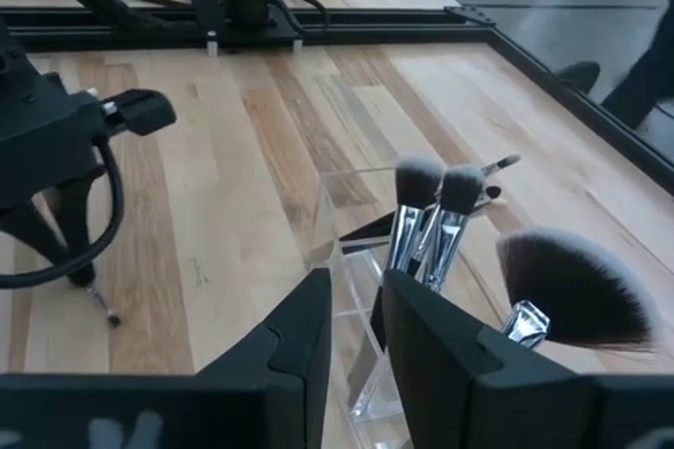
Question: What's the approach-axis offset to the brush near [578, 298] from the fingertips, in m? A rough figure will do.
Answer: 0.05

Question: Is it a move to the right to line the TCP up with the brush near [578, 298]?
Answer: Yes.

